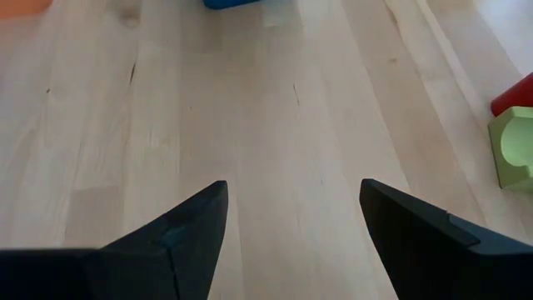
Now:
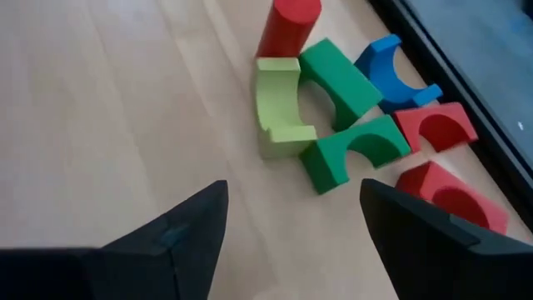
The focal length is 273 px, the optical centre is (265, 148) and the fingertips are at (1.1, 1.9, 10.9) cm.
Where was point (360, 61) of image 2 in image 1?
out of view
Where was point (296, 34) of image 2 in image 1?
out of view
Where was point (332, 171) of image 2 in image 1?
out of view
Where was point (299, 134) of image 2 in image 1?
out of view
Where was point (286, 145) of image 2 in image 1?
out of view
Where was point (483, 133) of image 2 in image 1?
out of view
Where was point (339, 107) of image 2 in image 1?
out of view
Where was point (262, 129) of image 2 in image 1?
[510, 164]
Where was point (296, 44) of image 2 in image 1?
out of view
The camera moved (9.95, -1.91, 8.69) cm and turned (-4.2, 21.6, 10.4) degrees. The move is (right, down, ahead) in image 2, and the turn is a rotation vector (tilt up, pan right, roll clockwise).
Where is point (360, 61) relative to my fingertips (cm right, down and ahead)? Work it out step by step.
In image 1: out of view, so can't triangulate
Estimated depth ~ 21.6 cm
Right of the camera = (x - centre x) * depth / focal length = (360 - 265) * 21.6 / 273 = 7.5 cm
Down from the camera = (y - centre y) * depth / focal length = (61 - 148) * 21.6 / 273 = -6.9 cm
Offset = (right, down, depth) - fingertips = (7.5, -6.9, 21.6) - (1.1, 1.9, 10.9) = (6.4, -8.8, 10.7) cm
Would closing now pinch that exact spot? no
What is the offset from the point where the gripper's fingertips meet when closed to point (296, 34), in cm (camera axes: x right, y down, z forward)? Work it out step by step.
In image 1: out of view, so can't triangulate
Estimated depth ~ 16.5 cm
Right of the camera = (x - centre x) * depth / focal length = (296 - 265) * 16.5 / 273 = 1.9 cm
Down from the camera = (y - centre y) * depth / focal length = (34 - 148) * 16.5 / 273 = -6.9 cm
Offset = (right, down, depth) - fingertips = (1.9, -6.9, 16.5) - (1.1, 1.9, 10.9) = (0.8, -8.8, 5.6) cm
Would closing now pinch that exact spot? no
